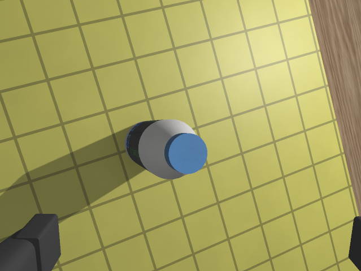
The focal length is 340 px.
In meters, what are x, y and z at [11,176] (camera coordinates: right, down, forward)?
(-0.179, 0.043, 0.356)

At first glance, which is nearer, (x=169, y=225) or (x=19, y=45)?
(x=19, y=45)

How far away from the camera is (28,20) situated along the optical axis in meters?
0.357

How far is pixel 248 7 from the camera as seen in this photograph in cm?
43.1

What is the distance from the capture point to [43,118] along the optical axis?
364 millimetres

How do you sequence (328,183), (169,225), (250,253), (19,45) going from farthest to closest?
(328,183) > (250,253) > (169,225) > (19,45)

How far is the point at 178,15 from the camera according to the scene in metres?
0.404

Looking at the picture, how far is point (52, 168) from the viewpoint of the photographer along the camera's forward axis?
368 mm

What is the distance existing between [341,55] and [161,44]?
1334mm

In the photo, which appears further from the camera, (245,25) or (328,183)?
(328,183)

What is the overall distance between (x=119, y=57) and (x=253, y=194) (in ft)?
0.786

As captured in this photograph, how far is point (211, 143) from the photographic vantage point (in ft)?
1.383

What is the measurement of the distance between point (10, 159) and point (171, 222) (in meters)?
0.195

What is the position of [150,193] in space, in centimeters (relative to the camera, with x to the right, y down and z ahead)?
(-3.5, 6.9, 40.0)

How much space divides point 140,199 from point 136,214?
0.018 meters

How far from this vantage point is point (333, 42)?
1.474 metres

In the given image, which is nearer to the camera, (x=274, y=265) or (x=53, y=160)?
(x=53, y=160)

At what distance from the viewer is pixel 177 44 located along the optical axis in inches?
15.95

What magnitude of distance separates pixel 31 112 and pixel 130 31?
14.2 centimetres

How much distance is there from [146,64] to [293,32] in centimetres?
20.6

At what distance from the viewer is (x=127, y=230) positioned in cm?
39.3

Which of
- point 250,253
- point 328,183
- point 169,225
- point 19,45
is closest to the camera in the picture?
point 19,45

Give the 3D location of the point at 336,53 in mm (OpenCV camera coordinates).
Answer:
(684, -357, 1479)
